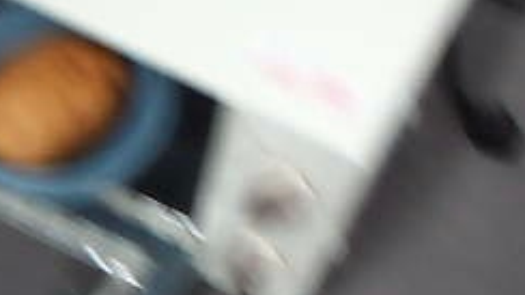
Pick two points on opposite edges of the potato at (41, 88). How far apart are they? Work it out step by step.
True size ≈ 6.4 cm
Edges: (18, 47), (79, 156)
Apparent size = sqrt((79 - 18)^2 + (156 - 47)^2) = 125 px
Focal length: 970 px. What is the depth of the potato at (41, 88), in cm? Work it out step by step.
Distance from the camera = focal length * true size / apparent size = 970 * 6.4 / 125 = 49.7 cm
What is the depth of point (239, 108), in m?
0.43
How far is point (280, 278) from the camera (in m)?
0.54
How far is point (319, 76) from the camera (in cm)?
44.5
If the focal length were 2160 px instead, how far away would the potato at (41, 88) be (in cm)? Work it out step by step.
Distance from the camera = focal length * true size / apparent size = 2160 * 6.4 / 125 = 110.6 cm
